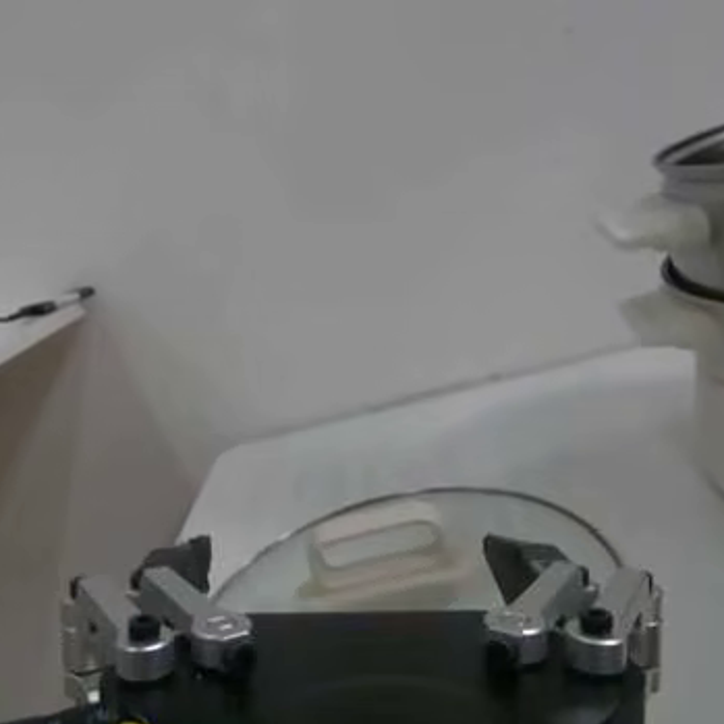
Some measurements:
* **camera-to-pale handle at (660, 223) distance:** 14.8in
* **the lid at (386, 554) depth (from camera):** 16.6in
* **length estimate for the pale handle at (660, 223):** 2.5in
